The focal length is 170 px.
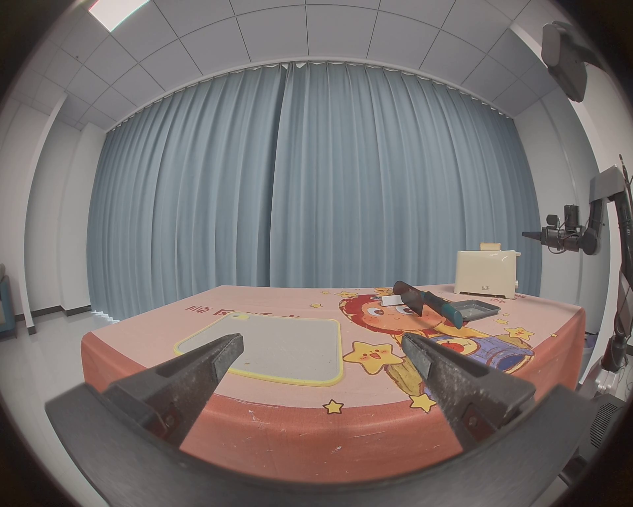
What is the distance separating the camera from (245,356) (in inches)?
8.26

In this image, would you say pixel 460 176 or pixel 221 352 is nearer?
pixel 221 352

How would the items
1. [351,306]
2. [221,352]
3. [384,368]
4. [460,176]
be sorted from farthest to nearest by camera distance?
[460,176] > [351,306] > [384,368] > [221,352]

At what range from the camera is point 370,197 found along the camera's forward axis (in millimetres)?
1186

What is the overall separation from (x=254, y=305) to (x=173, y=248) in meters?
1.298

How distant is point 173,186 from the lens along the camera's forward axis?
120.6 cm

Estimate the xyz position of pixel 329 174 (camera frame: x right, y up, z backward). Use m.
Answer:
(0.097, 0.561, -1.171)

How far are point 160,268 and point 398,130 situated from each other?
237.6 cm

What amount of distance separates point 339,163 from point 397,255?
803 mm

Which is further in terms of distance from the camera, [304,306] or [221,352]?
[304,306]

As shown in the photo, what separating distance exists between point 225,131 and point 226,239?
0.948 m

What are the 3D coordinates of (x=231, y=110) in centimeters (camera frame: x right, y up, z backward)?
(-77.2, 129.1, -118.4)

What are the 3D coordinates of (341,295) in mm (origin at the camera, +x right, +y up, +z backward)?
(84, -147, -575)

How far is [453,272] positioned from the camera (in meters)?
1.164

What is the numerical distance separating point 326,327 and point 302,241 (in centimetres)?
89.2

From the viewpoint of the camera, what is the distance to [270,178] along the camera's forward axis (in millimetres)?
1185

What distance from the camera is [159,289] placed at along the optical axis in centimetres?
120.6

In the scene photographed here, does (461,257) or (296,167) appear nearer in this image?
(461,257)

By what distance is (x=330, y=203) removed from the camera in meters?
1.175

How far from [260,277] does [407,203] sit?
3.924ft

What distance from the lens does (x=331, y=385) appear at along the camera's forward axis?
0.534 ft

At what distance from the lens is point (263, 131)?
3.900ft

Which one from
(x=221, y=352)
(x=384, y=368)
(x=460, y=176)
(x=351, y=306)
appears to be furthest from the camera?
(x=460, y=176)
